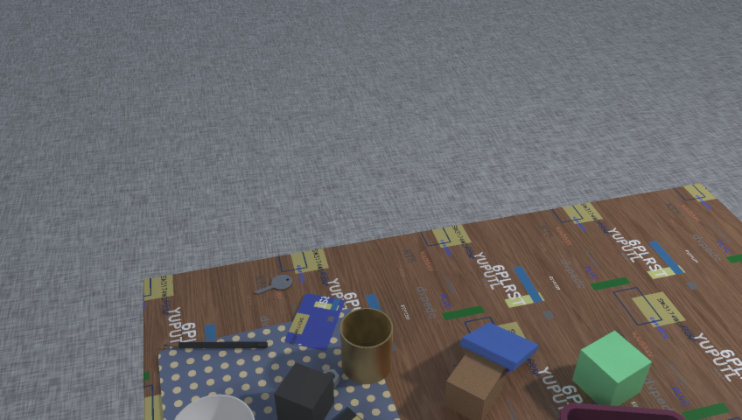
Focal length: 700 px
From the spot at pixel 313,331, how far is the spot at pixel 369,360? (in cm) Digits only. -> 11.4
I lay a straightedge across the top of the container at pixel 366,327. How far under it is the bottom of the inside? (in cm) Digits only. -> 5.9
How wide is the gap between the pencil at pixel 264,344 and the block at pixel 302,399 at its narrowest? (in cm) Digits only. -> 7.1
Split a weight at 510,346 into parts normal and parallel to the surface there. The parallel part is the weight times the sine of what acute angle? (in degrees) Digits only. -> 31
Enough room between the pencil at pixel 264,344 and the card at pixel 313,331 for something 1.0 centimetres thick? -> yes
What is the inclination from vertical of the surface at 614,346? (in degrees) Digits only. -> 90
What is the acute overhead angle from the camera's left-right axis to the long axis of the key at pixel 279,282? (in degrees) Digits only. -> 49
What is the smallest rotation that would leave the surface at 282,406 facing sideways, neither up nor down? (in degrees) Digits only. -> 0
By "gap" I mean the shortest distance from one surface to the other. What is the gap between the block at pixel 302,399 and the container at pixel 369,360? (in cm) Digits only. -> 3.6
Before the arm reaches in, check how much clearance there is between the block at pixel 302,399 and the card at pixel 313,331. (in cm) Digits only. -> 6.0
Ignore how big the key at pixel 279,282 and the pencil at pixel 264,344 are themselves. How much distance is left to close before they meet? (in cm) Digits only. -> 8.7
